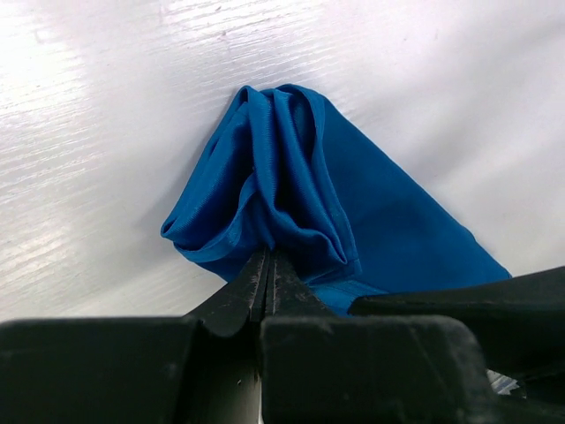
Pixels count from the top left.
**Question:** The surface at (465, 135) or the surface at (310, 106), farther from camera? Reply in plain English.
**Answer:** Looks like the surface at (465, 135).

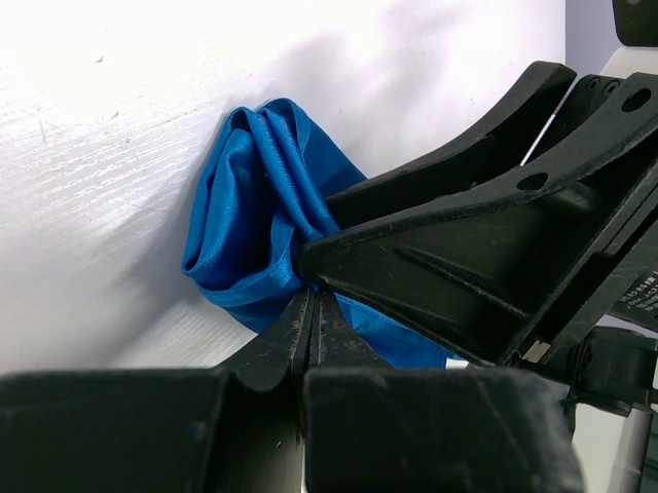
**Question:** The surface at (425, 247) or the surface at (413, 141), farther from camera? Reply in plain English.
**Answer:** Looks like the surface at (413, 141).

